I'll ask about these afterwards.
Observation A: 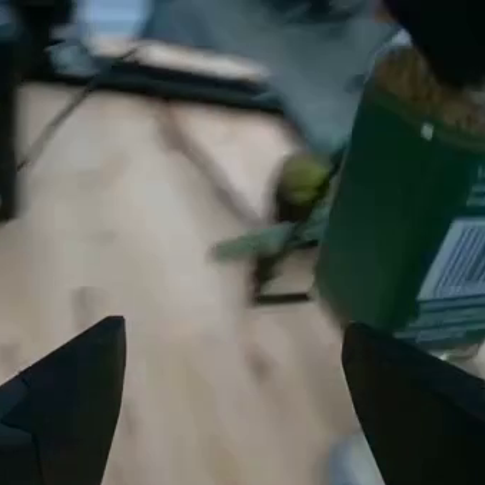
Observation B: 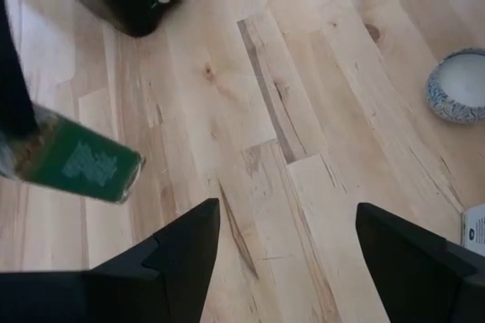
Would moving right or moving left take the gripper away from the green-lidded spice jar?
right
